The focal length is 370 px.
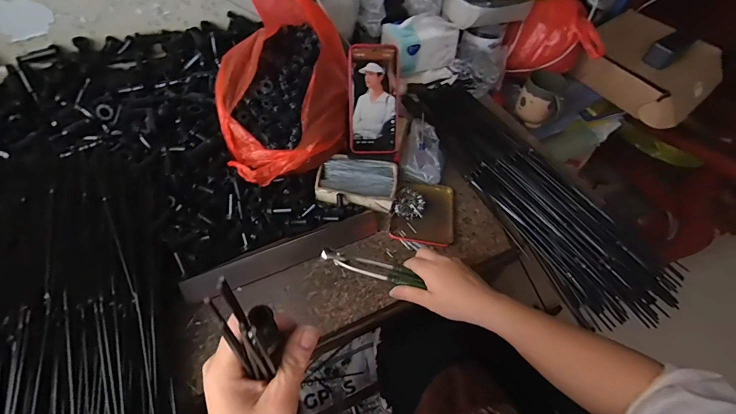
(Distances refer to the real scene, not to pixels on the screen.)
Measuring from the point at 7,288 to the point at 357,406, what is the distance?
989 mm

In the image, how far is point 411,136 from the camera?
0.666 metres

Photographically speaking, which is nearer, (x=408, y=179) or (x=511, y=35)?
(x=408, y=179)

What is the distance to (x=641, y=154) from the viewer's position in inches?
60.29

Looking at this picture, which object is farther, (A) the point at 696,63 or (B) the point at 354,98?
(A) the point at 696,63

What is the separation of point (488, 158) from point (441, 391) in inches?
16.12

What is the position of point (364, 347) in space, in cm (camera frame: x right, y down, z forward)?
(-1.3, 48.1, 125.8)

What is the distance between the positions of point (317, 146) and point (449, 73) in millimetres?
445

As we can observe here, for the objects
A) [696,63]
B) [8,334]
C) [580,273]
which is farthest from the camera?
[696,63]

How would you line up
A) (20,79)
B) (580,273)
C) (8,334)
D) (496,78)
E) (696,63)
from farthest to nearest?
(696,63) > (496,78) > (20,79) > (580,273) > (8,334)

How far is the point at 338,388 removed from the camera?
1.172 meters

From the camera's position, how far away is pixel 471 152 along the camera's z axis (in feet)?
2.235

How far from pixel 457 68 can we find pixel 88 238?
76.8 cm

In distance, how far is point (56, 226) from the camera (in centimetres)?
44.8

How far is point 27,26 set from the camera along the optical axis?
24.82 inches

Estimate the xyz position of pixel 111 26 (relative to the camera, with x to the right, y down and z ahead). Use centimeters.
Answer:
(-47.9, -33.7, 68.4)

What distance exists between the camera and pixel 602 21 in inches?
45.52

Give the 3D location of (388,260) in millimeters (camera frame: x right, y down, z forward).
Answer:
(31, 81, 555)

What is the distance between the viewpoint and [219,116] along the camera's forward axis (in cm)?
56.1

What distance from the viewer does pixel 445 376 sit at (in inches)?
24.78

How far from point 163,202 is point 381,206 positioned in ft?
1.058

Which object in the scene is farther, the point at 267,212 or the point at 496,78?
the point at 496,78

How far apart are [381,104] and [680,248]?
1.363 metres
